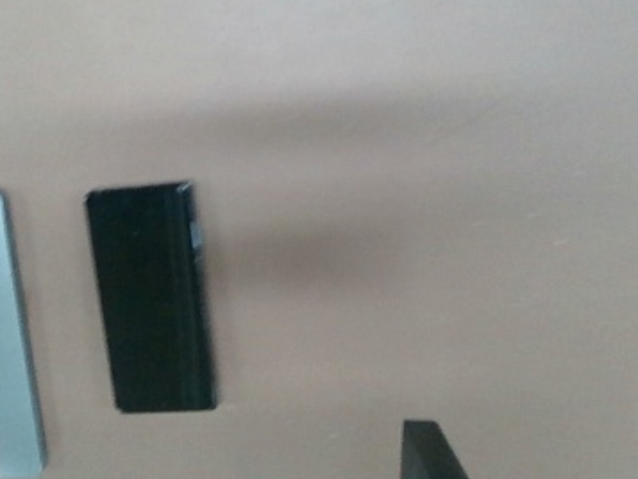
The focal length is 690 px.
**Question:** I'd like the distance from the camera to point (11, 43). Reply in plain English.
**Answer:** The camera is separated from point (11, 43) by 41.3 cm.

**Question:** Depth reading at point (603, 90)? Reply in plain English.
**Answer:** The range from the camera to point (603, 90) is 42.7 cm.

**Question:** So how far away from us is point (420, 231) in this picture? Reply in plain English.
**Answer:** Measured from the camera, point (420, 231) is 45.2 cm away.

**Question:** Which would the camera see as farther away: point (442, 458) or point (143, 354)? Reply in plain English.
**Answer:** Of point (442, 458) and point (143, 354), the one sitting further away is point (143, 354).

